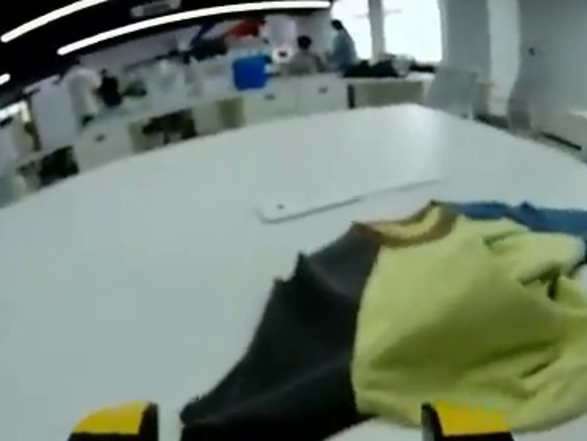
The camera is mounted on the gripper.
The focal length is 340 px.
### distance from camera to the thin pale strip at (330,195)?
0.457 metres

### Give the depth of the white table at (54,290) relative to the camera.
0.323 metres

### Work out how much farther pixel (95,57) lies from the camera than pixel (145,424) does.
4.750 metres

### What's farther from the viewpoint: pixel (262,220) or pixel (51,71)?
pixel (51,71)

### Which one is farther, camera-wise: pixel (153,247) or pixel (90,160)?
pixel (90,160)

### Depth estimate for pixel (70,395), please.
0.190 metres

